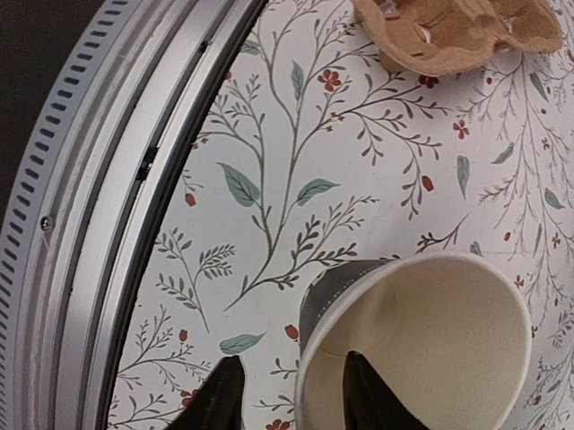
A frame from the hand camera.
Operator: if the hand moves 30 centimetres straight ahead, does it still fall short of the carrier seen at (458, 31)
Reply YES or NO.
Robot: NO.
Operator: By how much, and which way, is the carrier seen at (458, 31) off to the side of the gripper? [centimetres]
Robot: 12.5 right
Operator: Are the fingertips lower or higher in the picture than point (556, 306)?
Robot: Lower.
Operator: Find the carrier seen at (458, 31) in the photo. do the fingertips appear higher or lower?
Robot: Lower.
